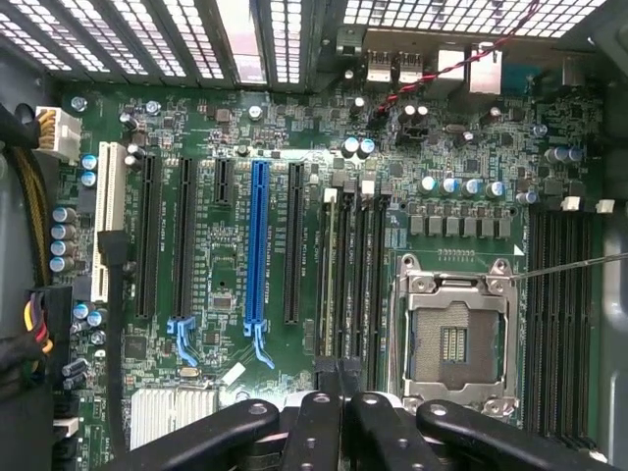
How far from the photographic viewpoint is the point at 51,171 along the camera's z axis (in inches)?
8.34

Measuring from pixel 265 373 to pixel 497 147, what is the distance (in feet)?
0.628

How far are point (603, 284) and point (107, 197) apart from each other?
292 millimetres

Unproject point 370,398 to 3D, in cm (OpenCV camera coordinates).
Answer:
(1.7, 4.6, 11.2)

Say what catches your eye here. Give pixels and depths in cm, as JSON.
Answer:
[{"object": "empty CPU socket", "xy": [454, 340], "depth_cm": 22.4}]

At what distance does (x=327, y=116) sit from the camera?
22.6cm

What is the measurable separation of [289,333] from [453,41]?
18.0cm

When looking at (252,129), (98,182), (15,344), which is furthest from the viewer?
(252,129)

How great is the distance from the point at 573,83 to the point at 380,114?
4.20 inches

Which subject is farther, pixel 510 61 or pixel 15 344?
pixel 510 61

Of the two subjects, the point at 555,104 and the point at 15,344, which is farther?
the point at 555,104

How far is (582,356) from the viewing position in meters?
0.225

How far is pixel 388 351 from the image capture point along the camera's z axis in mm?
223

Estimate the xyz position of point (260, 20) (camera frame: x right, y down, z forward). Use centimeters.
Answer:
(-2.1, -8.9, 15.5)

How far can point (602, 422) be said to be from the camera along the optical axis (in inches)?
8.87

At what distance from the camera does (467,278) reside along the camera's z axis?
0.224 metres

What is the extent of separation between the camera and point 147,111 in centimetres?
21.9

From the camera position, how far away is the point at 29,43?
18.0cm
